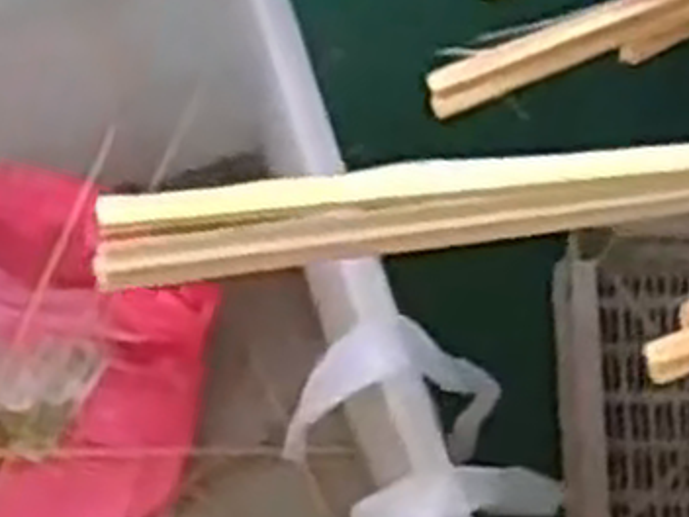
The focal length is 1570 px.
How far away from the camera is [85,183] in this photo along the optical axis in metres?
0.840

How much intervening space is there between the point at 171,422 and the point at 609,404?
0.823 feet

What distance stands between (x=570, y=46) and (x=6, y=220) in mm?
642

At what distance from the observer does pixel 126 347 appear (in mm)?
879

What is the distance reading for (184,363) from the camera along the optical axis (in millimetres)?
912

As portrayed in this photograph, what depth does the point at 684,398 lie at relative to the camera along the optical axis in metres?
0.837

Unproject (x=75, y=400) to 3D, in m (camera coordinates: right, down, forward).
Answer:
(-0.151, 0.079, 0.899)

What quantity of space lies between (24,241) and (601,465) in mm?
329

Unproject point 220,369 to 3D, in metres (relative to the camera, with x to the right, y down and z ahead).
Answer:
(-0.072, 0.065, 0.933)

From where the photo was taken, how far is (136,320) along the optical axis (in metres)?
0.864

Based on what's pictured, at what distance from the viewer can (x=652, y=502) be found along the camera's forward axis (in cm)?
82.8

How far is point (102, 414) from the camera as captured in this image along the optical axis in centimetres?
91.0

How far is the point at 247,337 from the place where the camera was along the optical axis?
0.932m

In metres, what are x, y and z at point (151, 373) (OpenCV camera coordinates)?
(-0.110, 0.065, 0.912)

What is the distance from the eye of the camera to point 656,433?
839mm

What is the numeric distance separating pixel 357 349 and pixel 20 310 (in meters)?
0.249
